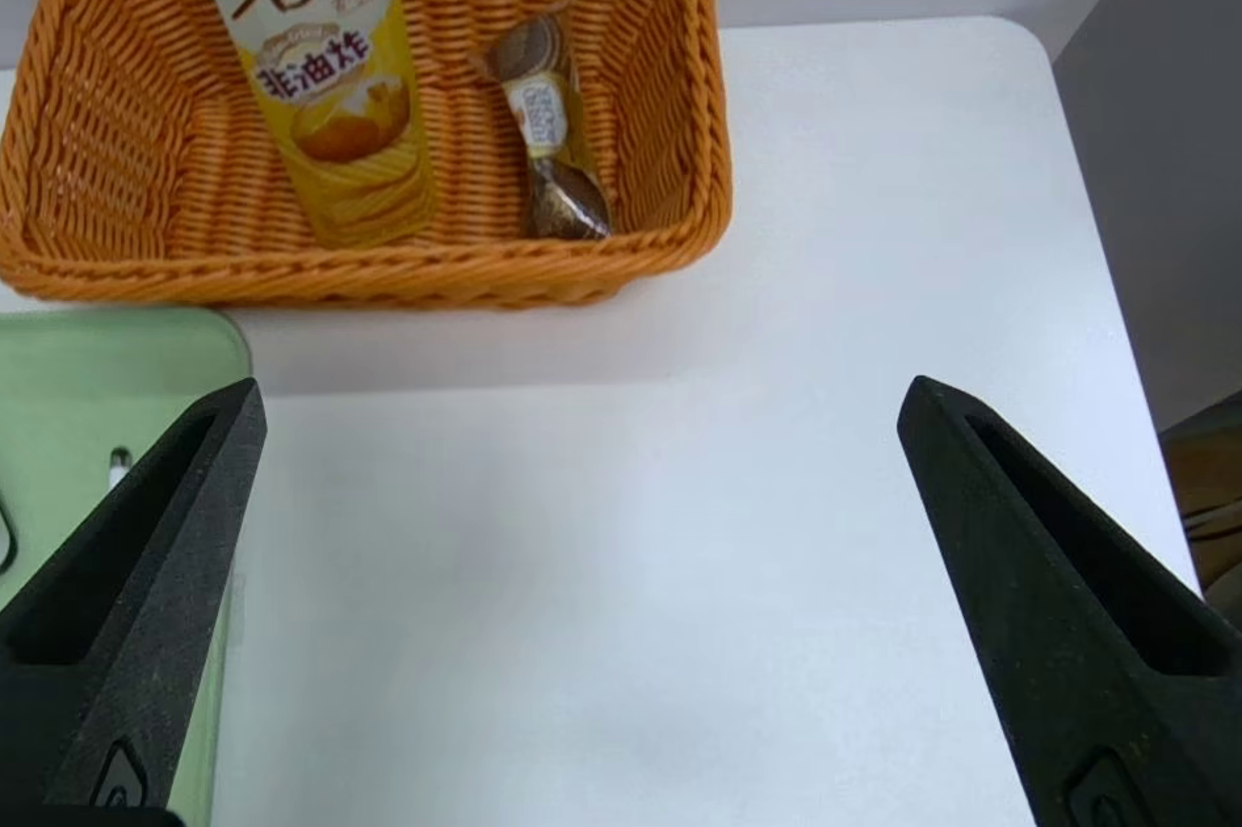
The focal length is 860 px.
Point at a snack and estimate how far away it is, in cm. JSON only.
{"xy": [315, 19], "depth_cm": 27.8}
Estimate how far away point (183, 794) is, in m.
0.336
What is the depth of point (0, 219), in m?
0.337
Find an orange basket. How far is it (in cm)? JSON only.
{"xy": [139, 209], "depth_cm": 40.6}
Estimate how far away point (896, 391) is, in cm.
37.9
